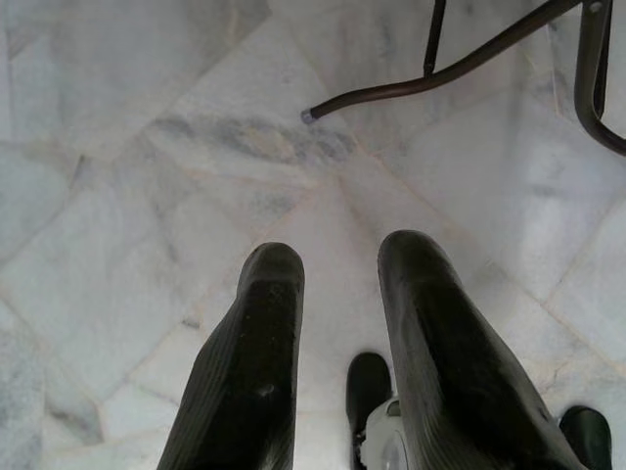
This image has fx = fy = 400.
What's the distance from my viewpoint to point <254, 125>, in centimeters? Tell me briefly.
Around 72.8 cm.
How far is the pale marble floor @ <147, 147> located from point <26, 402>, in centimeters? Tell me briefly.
roughly 47.6 cm
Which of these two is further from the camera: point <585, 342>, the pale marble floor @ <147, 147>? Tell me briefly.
The pale marble floor @ <147, 147> is more distant.
